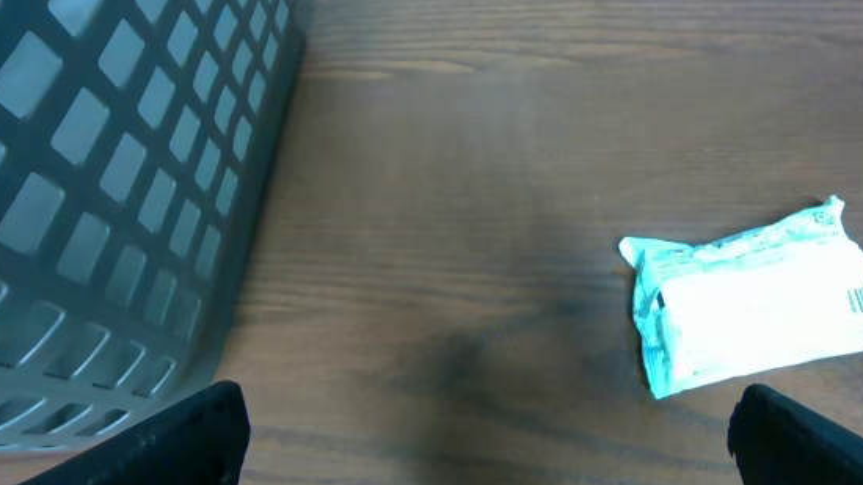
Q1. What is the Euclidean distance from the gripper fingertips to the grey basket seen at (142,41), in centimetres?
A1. 20.2 centimetres

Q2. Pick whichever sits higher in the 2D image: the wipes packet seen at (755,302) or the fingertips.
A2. the wipes packet seen at (755,302)

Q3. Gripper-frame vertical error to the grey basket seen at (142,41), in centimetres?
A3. up: 5.2 centimetres

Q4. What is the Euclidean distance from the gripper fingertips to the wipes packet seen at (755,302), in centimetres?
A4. 19.2 centimetres

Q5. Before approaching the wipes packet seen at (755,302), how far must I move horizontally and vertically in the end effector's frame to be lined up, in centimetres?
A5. right: 12.7 centimetres; down: 6.3 centimetres

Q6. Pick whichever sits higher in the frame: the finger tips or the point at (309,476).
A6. the finger tips

